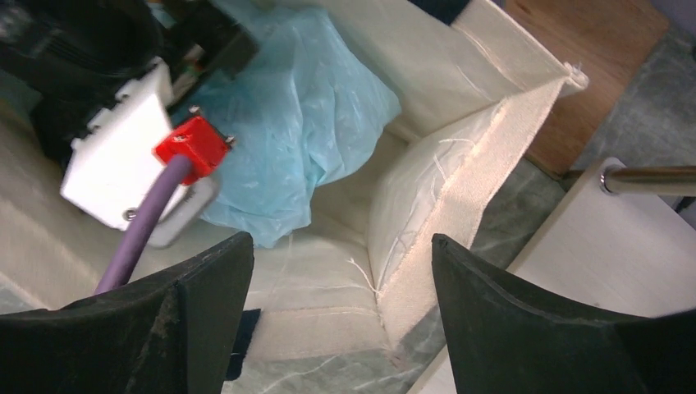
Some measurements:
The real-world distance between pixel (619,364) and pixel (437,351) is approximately 396 millimetres.
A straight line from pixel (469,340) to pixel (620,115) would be 441 millimetres long.
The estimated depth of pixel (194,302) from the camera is 93 millimetres.
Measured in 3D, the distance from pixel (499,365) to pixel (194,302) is 76 millimetres.
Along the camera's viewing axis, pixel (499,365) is 77 millimetres out.
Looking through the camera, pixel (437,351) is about 405 millimetres away.
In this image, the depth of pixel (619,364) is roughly 47 millimetres.
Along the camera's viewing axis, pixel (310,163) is 227 millimetres out.
